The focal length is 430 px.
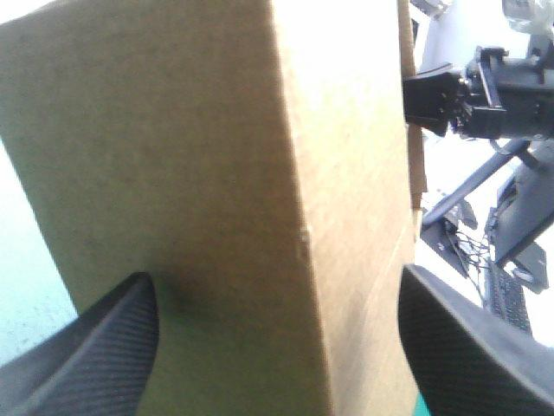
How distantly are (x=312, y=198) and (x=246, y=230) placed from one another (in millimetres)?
18

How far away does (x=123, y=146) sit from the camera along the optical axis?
109mm

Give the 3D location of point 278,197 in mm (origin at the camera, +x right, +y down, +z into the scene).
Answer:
(1, 2, 95)

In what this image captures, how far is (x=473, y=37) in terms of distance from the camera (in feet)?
12.872

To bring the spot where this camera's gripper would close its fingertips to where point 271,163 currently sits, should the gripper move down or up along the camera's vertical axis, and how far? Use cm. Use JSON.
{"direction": "up", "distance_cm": 3.7}

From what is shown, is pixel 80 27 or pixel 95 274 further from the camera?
pixel 95 274

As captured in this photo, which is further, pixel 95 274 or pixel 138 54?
pixel 95 274

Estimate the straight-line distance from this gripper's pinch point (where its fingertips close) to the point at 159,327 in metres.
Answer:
0.039

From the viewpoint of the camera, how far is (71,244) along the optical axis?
0.442 feet

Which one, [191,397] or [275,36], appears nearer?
[275,36]

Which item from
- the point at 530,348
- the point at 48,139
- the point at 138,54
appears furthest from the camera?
the point at 48,139

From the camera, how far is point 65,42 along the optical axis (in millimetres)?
104

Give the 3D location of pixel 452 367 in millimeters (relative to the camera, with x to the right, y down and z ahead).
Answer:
(37, 37, 89)

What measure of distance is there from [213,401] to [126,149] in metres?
0.083

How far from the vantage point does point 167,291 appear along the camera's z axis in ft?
0.403

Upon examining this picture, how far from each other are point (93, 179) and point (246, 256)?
0.161ft

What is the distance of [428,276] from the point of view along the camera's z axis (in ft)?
0.350

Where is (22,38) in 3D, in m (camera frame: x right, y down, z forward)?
(-0.064, -0.038, 0.110)

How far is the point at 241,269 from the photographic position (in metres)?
0.107

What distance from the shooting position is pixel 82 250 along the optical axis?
13.3 centimetres

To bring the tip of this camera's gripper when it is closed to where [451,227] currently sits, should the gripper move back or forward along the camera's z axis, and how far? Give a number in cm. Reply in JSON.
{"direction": "forward", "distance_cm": 126.7}

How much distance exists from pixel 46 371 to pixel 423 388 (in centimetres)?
8.2

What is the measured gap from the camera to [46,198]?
131 millimetres

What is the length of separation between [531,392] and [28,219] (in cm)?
50.8

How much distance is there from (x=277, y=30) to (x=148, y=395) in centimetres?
13.0

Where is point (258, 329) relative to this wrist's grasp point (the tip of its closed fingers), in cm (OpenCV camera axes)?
(-0.6, 0.6, -0.7)

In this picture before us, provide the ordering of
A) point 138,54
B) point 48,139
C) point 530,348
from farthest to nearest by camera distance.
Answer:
point 48,139 > point 138,54 > point 530,348
